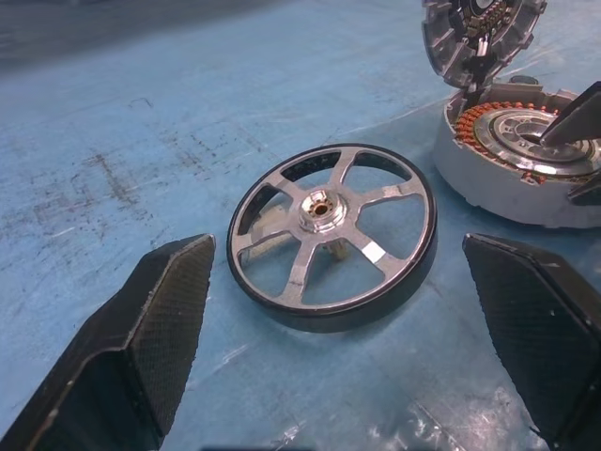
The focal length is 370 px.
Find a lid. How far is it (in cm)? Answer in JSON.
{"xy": [472, 37], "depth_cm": 16.9}
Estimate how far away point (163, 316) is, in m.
0.07
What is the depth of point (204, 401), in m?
0.12
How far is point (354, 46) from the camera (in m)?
0.34
